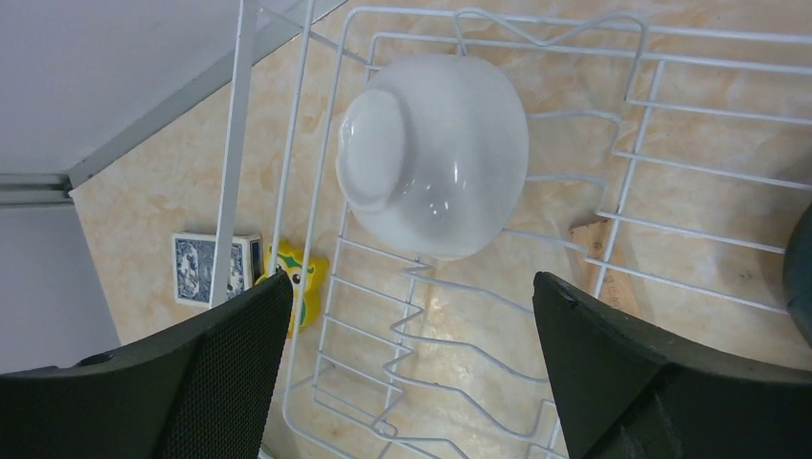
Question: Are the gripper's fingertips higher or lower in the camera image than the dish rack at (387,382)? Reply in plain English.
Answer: The gripper's fingertips are higher in the camera image.

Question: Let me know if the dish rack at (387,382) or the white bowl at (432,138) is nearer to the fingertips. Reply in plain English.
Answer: Of the dish rack at (387,382) and the white bowl at (432,138), the fingers are closer to the white bowl.

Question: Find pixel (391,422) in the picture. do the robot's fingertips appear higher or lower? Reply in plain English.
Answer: The robot's fingertips are higher in the picture.

